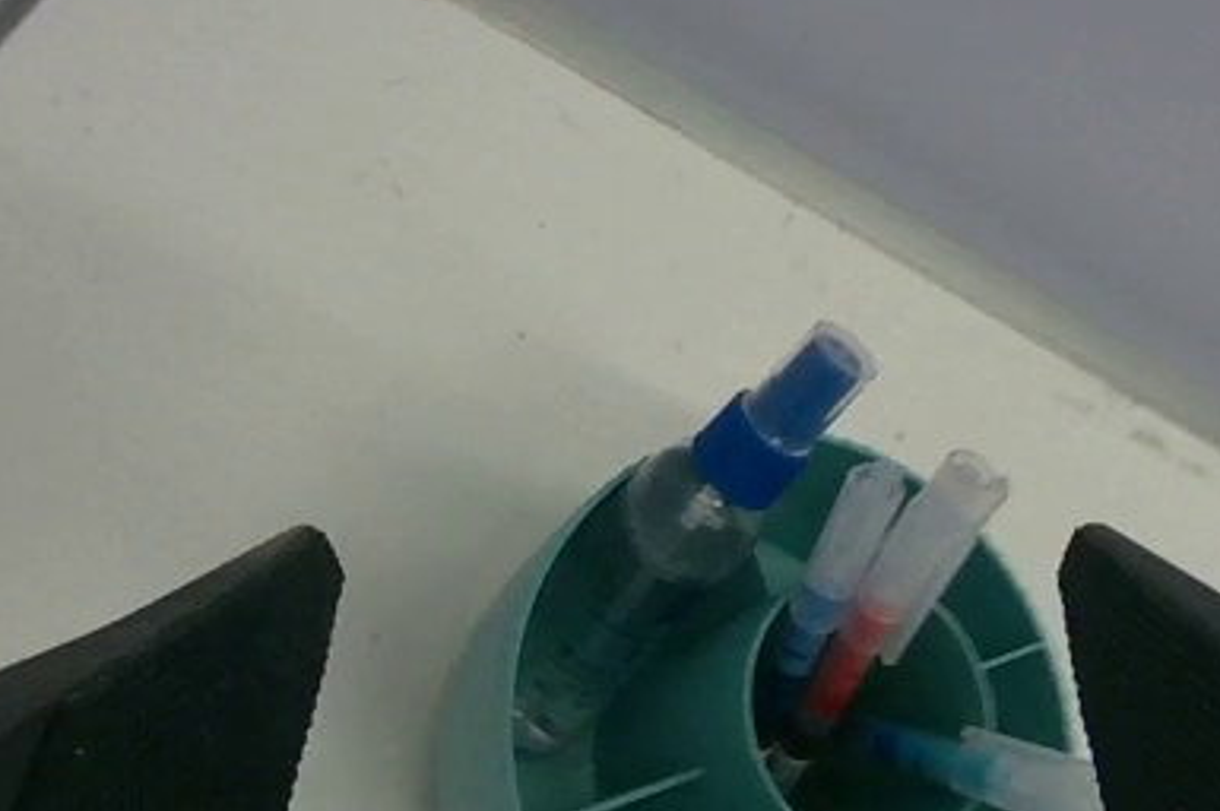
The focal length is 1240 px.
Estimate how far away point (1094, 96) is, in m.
0.446
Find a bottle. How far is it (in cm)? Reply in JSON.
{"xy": [692, 502], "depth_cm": 27.2}
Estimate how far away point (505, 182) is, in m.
0.421
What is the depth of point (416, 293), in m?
0.390
